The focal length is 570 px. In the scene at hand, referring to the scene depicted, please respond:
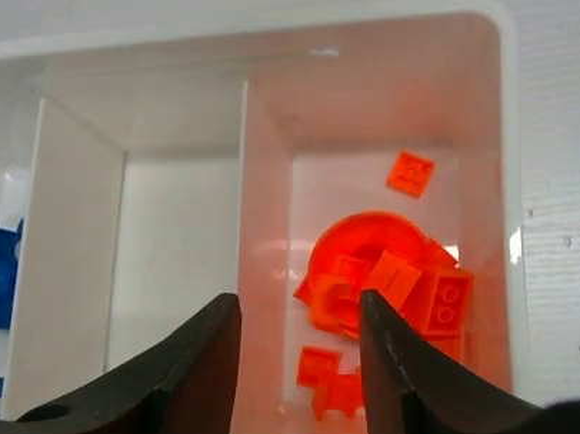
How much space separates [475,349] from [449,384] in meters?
0.125

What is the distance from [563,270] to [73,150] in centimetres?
21.3

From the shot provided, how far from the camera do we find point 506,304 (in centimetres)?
14.3

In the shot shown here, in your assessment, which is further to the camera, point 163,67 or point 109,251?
point 109,251

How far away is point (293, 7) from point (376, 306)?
0.675ft

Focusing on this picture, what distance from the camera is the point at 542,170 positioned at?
238mm

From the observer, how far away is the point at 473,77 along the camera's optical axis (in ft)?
0.612

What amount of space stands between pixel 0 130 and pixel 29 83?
55 millimetres

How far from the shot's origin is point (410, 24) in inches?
6.75

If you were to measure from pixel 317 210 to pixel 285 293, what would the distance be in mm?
40

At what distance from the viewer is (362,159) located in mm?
256

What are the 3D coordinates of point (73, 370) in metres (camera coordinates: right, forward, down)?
(-0.092, 0.242, 0.065)

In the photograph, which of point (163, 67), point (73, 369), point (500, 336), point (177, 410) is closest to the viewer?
point (177, 410)

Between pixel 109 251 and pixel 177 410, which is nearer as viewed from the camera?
pixel 177 410

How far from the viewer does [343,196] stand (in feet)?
0.835

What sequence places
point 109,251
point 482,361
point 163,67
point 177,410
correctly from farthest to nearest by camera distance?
point 109,251 → point 163,67 → point 482,361 → point 177,410

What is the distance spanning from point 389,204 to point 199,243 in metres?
0.091

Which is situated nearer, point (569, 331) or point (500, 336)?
point (500, 336)

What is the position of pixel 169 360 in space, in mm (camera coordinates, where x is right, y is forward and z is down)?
(-21, 97, 25)

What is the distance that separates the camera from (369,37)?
17.9 cm

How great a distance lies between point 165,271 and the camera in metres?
0.271

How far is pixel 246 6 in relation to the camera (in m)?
0.296

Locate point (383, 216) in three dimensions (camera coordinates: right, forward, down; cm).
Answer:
(3.5, 20.7, 0.0)
